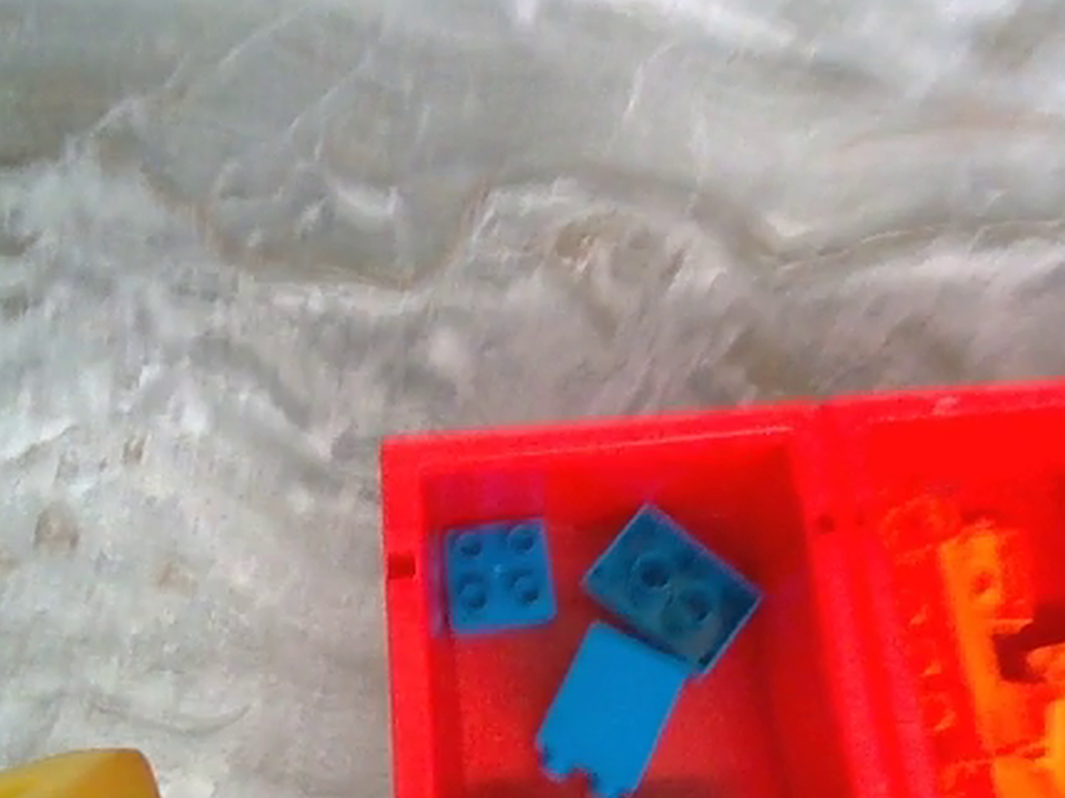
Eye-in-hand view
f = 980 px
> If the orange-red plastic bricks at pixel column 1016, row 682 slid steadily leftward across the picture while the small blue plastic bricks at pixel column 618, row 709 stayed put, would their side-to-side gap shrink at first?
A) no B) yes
B)
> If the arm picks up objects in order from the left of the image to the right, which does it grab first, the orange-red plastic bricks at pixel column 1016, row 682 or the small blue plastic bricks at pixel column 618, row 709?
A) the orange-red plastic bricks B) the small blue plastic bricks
B)
